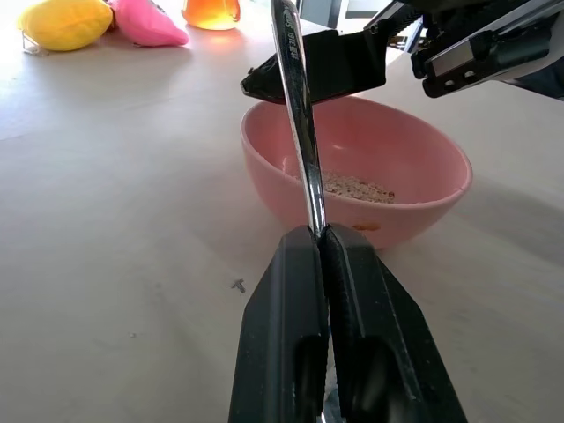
Question: what is distance of the single pink bowl located at (352,180) to the camera
Give it in cm. Tell me briefly.
Answer: Maybe 25.0 cm.

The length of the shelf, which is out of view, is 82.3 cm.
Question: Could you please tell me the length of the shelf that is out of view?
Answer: The shelf is 82.3 cm long.

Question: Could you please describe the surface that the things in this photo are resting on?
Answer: They are resting on a plain, pale greyish tabletop.

Question: If I'm looking through this camera, how far away is the spot at pixel (230,261), in cm? Tell me briefly.
Answer: About 18.5 cm from the camera.

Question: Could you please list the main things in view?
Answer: Pink bowl with grainy contents, shiny metal utensil, black grippers, yellow object, pink object, orange translucent object

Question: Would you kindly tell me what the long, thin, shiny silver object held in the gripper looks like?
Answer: A metal utensil handle

